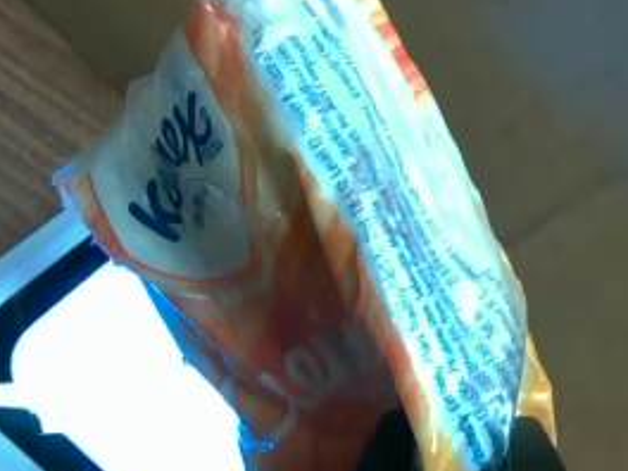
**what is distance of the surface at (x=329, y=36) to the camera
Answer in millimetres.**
93 mm

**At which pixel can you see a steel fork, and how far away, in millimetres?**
not found

